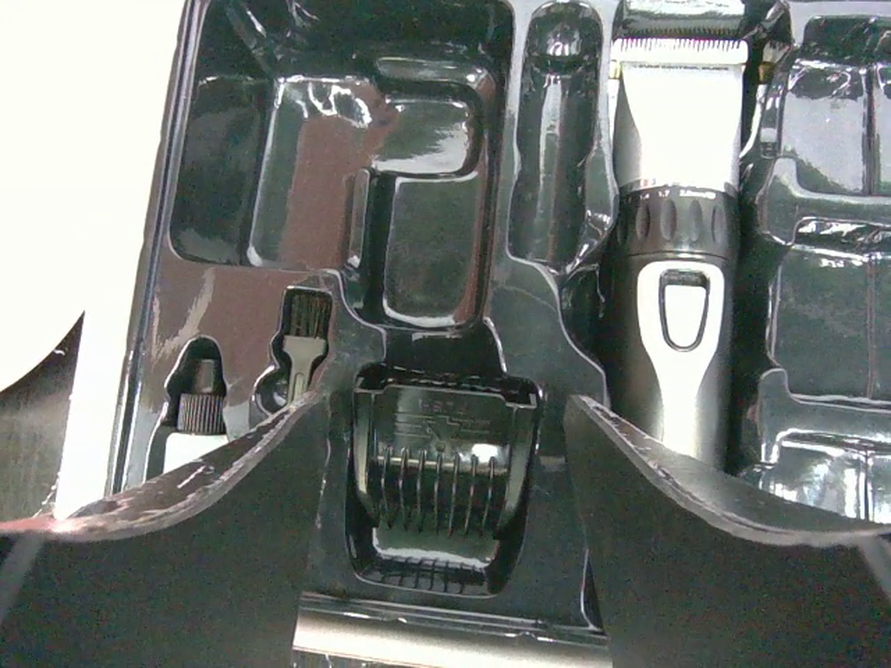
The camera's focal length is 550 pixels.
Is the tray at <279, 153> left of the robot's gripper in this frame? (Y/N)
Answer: Y
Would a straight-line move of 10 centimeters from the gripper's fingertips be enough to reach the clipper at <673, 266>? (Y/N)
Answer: Y
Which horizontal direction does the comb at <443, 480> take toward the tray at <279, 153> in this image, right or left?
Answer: left
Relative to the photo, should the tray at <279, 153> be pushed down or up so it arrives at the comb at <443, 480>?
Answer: down
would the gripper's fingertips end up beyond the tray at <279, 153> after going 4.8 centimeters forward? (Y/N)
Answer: N
